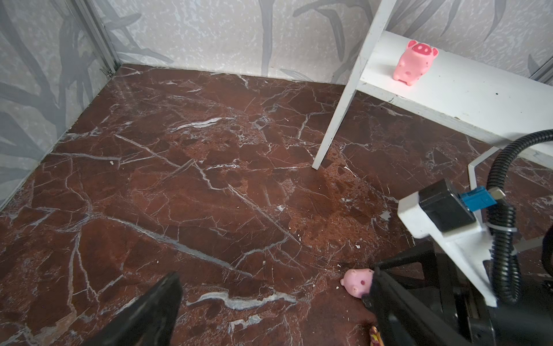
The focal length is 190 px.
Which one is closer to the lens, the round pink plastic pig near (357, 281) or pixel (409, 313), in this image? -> pixel (409, 313)
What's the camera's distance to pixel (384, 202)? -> around 33.3 cm
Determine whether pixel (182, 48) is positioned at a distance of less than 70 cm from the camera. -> yes
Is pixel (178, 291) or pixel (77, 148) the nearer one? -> pixel (178, 291)
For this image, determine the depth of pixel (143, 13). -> around 43.7 cm
